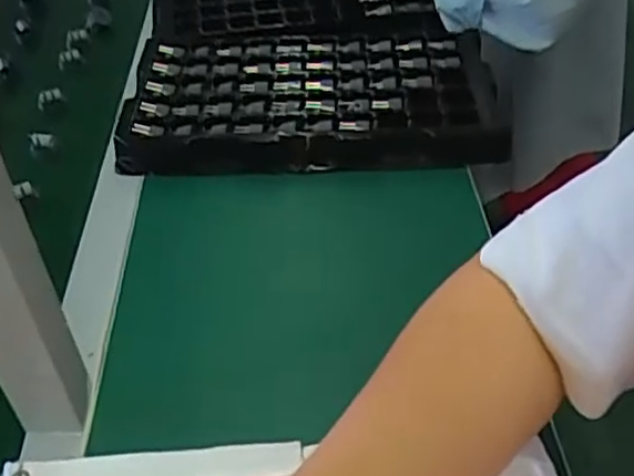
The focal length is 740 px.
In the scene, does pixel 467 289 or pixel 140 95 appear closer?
pixel 467 289

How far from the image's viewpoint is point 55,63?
32.83 inches

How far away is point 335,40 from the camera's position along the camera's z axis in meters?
0.813

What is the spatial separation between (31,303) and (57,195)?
36.7 cm

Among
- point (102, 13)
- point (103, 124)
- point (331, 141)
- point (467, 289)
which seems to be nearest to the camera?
point (467, 289)

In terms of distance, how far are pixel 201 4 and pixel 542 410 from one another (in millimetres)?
679

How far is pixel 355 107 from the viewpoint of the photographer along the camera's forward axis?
0.703 meters

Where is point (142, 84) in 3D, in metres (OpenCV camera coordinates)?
(-0.178, -0.157, 0.748)

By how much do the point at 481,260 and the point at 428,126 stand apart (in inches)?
11.27

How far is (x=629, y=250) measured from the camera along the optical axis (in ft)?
1.031

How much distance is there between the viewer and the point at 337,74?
0.754 m

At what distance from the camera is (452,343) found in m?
0.365

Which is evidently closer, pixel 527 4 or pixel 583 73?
pixel 527 4

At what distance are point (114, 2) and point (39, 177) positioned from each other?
344 mm

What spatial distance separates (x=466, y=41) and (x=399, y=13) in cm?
9.9

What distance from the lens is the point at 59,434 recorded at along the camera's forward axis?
0.476m

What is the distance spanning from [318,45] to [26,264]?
1.606 ft

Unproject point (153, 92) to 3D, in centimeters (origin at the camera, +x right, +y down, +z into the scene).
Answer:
(-16.3, -14.6, 73.3)

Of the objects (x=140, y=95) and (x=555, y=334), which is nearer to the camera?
(x=555, y=334)

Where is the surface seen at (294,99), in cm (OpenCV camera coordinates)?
(-2.2, -13.5, 71.3)

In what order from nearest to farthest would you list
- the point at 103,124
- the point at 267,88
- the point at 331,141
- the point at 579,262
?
the point at 579,262 → the point at 331,141 → the point at 267,88 → the point at 103,124

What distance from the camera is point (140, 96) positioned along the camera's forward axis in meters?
0.723

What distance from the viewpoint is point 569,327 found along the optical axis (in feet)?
1.146
